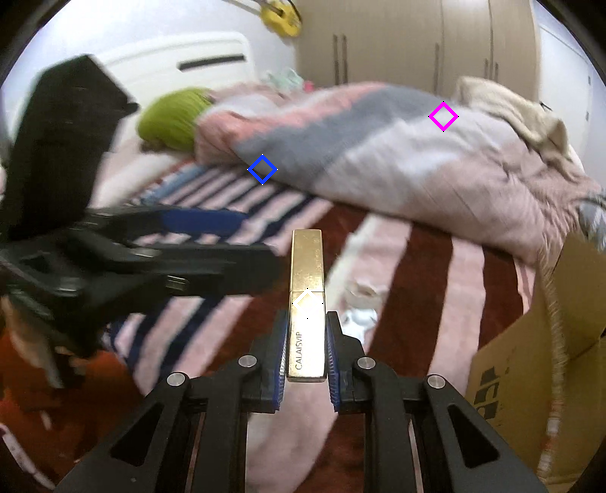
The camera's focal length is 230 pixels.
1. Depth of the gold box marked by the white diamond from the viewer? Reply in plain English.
The camera is separated from the gold box marked by the white diamond by 114 mm.
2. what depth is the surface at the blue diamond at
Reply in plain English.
The surface at the blue diamond is at a depth of 499 mm.
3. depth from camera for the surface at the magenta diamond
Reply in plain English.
The z-distance from the camera to the surface at the magenta diamond is 360 mm.
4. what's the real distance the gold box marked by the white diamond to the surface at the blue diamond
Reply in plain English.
Measured in 3D, the distance from the gold box marked by the white diamond to the surface at the blue diamond is 456 mm.
